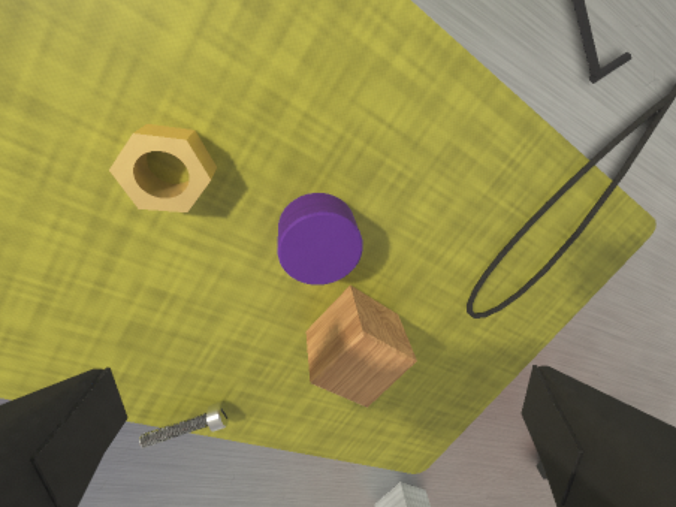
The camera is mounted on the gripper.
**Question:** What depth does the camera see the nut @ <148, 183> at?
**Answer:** 17 centimetres.

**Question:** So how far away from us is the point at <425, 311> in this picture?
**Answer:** 24 centimetres.

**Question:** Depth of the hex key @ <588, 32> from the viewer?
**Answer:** 16 centimetres.

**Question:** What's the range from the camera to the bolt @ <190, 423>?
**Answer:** 25 centimetres.

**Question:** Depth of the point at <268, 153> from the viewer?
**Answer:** 17 centimetres.

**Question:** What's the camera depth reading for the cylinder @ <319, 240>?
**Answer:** 17 centimetres.

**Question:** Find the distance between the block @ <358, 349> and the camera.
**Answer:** 19 centimetres.

